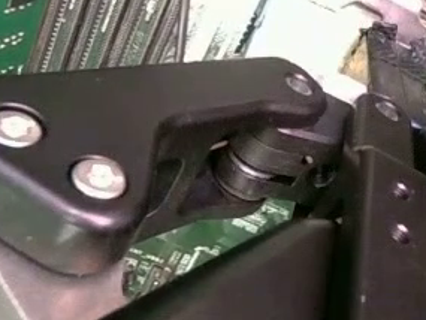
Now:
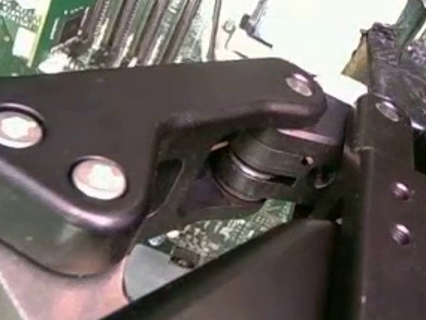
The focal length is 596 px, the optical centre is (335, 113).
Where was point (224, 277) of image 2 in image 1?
on the gripper
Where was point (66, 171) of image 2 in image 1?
on the gripper
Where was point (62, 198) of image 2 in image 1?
on the gripper
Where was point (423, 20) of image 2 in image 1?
out of view
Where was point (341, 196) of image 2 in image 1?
on the gripper
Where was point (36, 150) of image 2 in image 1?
on the gripper
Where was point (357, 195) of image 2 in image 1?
on the gripper
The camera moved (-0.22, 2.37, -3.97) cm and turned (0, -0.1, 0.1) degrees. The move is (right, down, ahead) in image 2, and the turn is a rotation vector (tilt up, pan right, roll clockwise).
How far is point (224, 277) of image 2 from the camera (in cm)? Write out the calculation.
Same point in image 1: it moves with the camera, so can't triangulate
Depth by eye: about 7.1 cm
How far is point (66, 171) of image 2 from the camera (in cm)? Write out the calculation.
Same point in image 1: it moves with the camera, so can't triangulate
Depth by eye: about 6.8 cm
